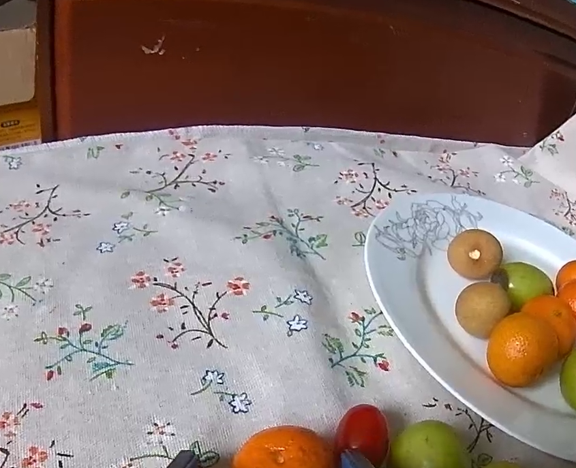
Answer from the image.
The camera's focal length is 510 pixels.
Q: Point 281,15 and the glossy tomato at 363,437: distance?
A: Straight line: 0.260 meters.
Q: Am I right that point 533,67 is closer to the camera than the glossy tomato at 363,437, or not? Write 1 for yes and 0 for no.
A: 0
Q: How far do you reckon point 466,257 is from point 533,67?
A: 0.230 meters or so.
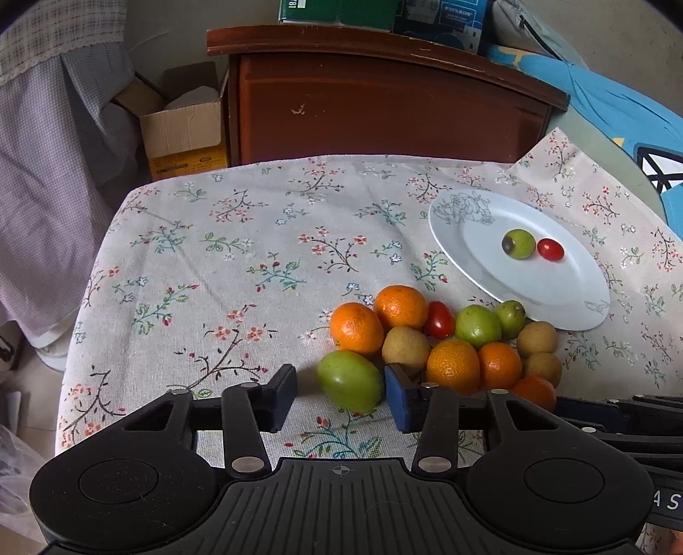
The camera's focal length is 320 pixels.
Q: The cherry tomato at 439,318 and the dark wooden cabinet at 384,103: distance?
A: Straight line: 0.264 meters.
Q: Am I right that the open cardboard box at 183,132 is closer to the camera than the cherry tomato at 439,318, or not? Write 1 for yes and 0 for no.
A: 0
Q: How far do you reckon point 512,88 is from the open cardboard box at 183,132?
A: 0.456 meters or so.
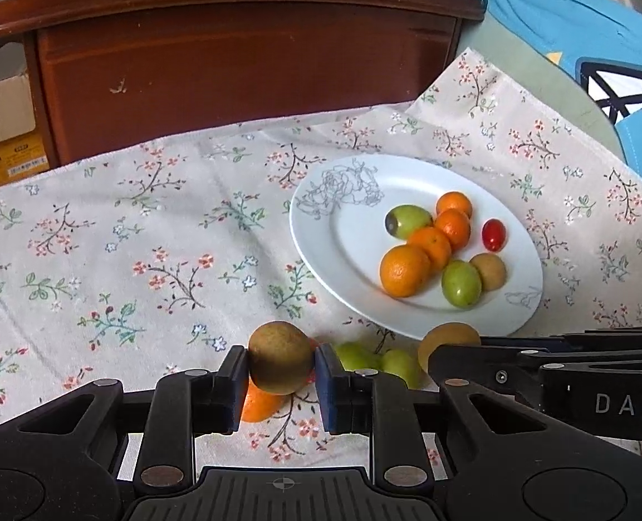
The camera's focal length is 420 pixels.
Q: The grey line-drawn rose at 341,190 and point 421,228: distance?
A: Straight line: 0.080 meters.
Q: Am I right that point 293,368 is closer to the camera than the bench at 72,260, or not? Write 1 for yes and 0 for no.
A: 1
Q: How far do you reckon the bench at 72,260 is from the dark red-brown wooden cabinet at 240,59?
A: 0.221 meters or so.
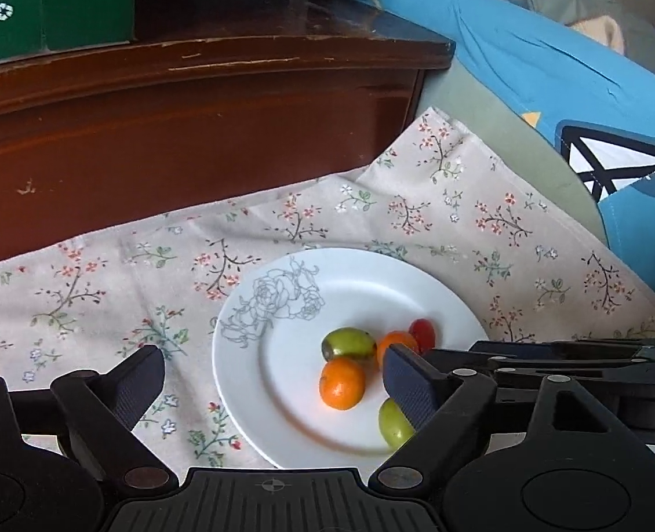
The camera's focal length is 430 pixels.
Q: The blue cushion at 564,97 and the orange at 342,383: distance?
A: Straight line: 0.293 meters.
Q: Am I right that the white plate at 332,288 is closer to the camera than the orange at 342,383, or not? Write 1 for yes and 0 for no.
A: 0
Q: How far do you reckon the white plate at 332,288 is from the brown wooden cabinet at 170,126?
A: 0.177 meters or so.
